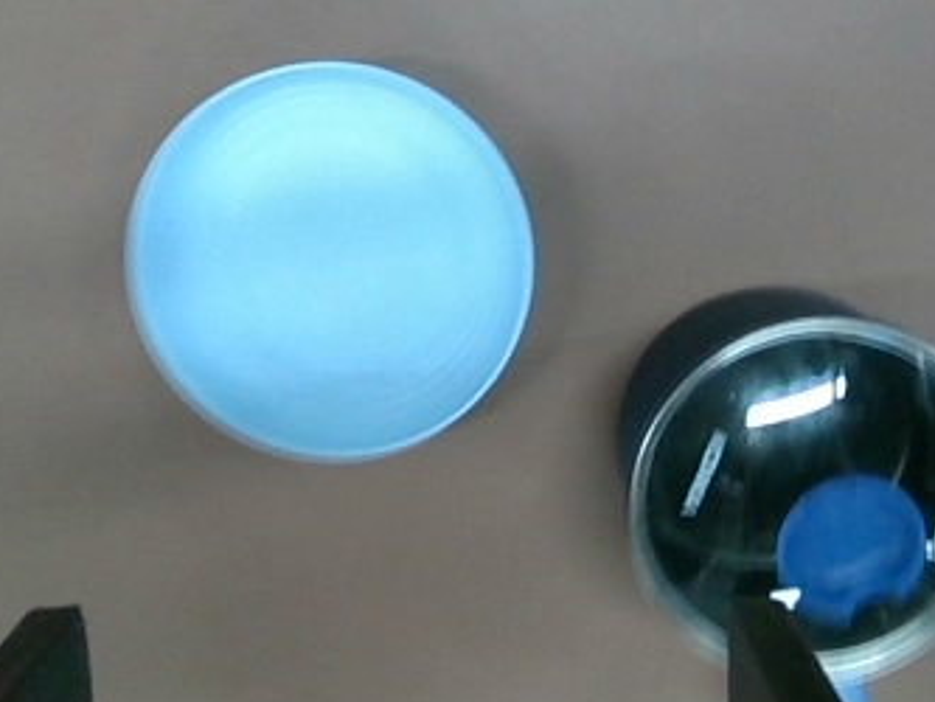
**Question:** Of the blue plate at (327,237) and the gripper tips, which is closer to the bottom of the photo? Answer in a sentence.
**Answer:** The gripper tips are nearer the bottom of the photo than the blue plate at (327,237).

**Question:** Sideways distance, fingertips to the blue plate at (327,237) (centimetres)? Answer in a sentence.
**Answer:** The lateral move that lines the hand up with the blue plate at (327,237) is 6.4 centimetres left.

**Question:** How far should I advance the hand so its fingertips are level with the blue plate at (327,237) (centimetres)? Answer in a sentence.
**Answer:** For the fingertips to be even with the blue plate at (327,237), the arm must advance 39.3 centimetres.

